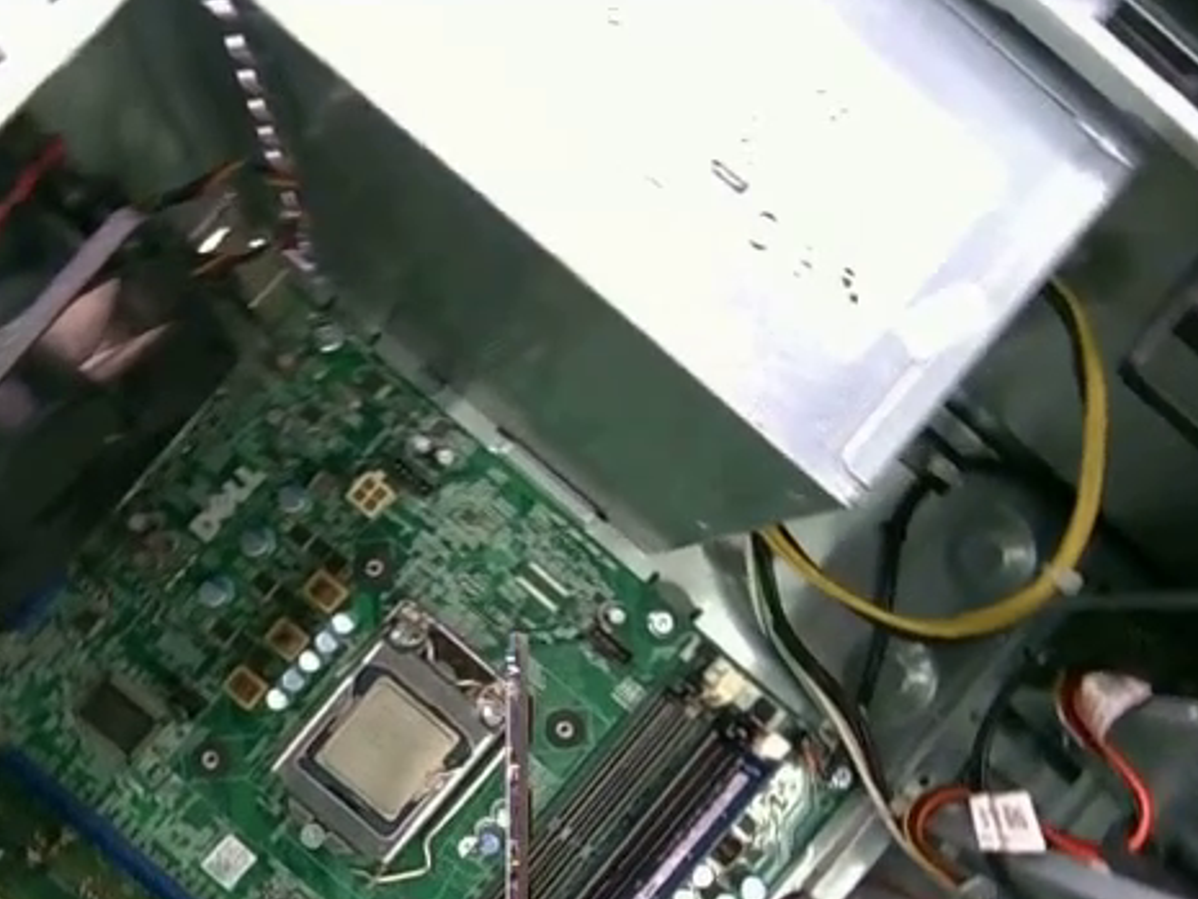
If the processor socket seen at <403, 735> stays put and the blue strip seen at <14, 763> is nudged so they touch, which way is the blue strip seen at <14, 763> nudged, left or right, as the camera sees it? right
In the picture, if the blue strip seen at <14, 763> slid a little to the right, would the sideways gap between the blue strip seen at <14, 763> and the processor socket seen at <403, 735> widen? no
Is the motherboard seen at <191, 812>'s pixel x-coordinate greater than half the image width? no
